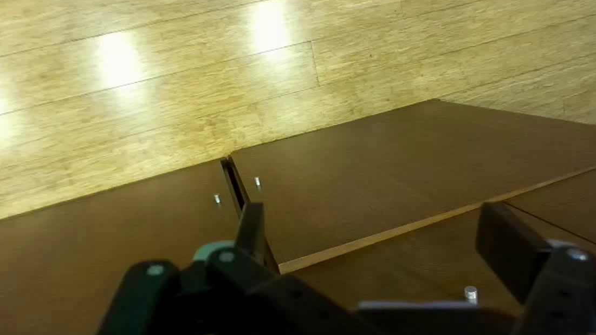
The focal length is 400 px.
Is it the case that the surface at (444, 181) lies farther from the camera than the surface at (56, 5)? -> Nope
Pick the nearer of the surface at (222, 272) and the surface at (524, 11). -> The surface at (222, 272)
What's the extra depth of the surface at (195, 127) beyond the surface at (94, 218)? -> 10.1 inches
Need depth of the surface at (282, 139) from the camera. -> 48.6 inches
